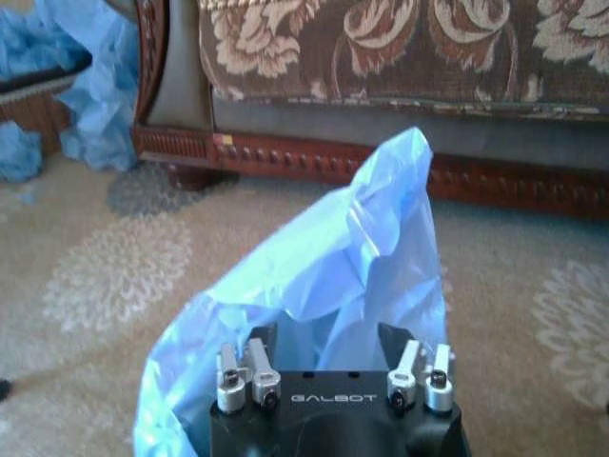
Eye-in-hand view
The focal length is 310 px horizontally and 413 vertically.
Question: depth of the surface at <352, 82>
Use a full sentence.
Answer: The camera sees the surface at <352, 82> at a depth of 62.0 centimetres.

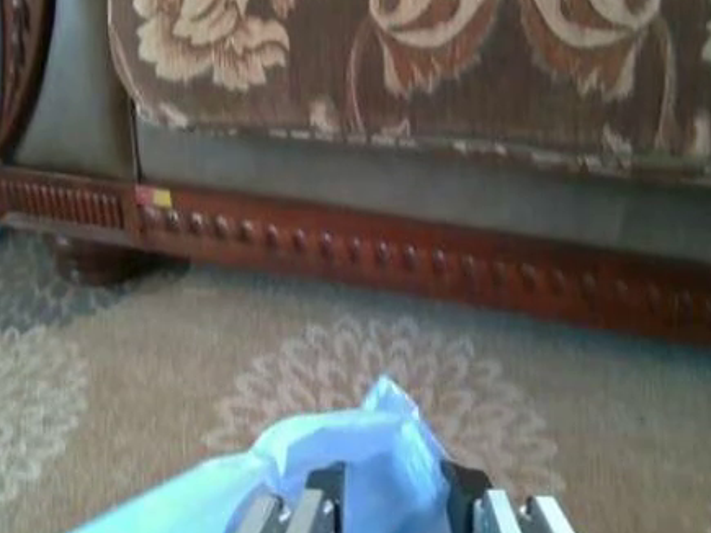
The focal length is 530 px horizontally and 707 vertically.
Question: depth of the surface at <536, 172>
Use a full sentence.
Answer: The camera sees the surface at <536, 172> at a depth of 66.6 centimetres.

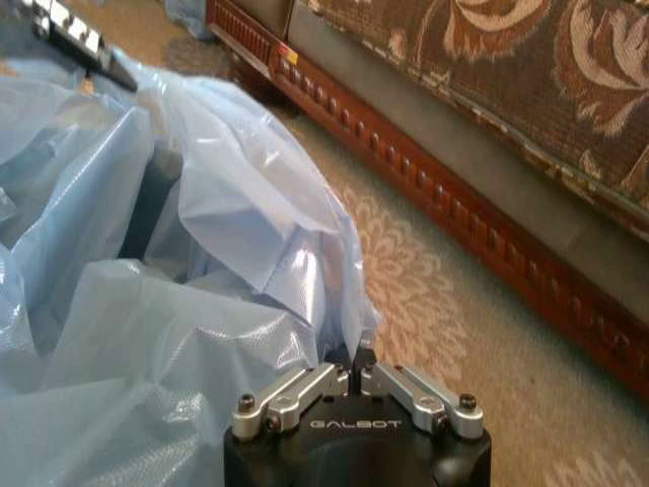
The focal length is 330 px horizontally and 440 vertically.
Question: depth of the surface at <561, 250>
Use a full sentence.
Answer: The camera sees the surface at <561, 250> at a depth of 56.7 centimetres.

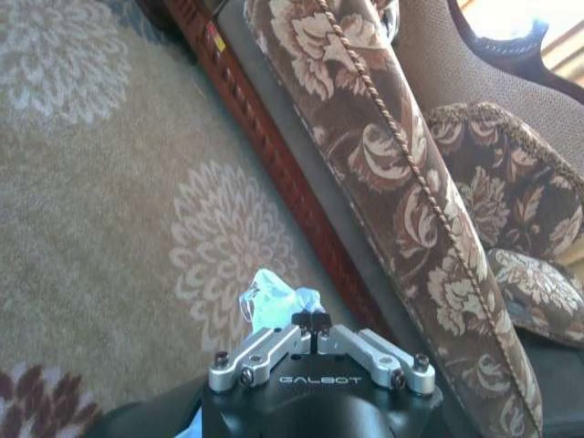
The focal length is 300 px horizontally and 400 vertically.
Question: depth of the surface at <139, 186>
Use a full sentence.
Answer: The camera sees the surface at <139, 186> at a depth of 59.9 centimetres.

